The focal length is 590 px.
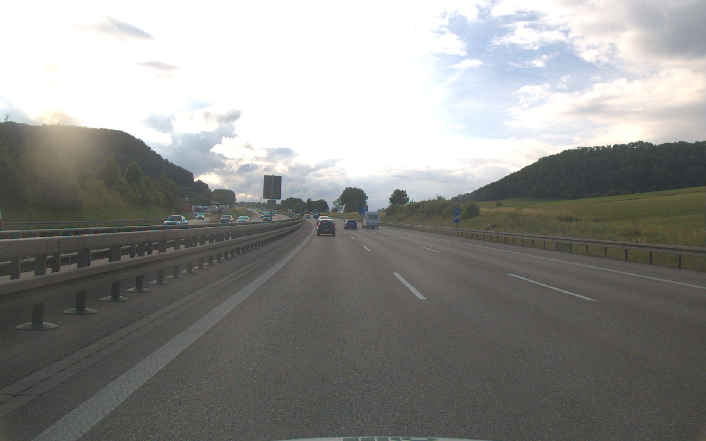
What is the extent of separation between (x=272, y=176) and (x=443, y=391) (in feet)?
125

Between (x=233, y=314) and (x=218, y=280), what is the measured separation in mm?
5114

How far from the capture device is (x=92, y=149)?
7892 centimetres

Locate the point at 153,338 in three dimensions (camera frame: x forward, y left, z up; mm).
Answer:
(7413, 2564, -1450)

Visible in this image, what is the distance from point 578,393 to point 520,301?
6.14 m

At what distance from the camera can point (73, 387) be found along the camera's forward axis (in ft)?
17.2

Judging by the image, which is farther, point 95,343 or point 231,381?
point 95,343

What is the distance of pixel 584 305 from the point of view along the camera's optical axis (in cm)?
1086

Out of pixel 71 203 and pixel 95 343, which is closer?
pixel 95 343

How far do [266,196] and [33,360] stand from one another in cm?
3671

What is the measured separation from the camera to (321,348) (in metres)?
6.99

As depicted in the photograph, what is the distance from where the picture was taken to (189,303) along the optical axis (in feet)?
34.0

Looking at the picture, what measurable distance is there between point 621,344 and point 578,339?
512 mm

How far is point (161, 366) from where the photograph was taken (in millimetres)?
6060

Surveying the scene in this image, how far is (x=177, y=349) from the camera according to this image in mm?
6851

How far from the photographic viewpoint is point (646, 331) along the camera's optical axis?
27.5 ft

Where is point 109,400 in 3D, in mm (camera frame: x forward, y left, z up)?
(4885, 2051, -1441)

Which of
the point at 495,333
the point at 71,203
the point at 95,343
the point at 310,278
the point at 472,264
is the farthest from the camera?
the point at 71,203

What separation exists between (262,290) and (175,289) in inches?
69.7

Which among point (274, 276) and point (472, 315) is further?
point (274, 276)

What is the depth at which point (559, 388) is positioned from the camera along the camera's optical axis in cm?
546

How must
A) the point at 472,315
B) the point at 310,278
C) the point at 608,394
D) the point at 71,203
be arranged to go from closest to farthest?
1. the point at 608,394
2. the point at 472,315
3. the point at 310,278
4. the point at 71,203

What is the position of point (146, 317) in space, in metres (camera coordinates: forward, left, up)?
(8.83, 3.16, -1.43)
